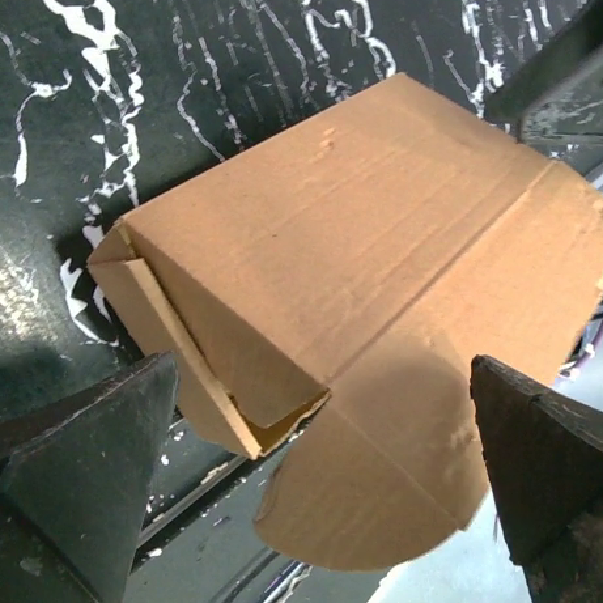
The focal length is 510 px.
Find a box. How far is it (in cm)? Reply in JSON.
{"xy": [390, 242], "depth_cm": 18.1}
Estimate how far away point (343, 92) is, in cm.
30.6
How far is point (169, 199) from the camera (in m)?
0.177
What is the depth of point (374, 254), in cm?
17.6
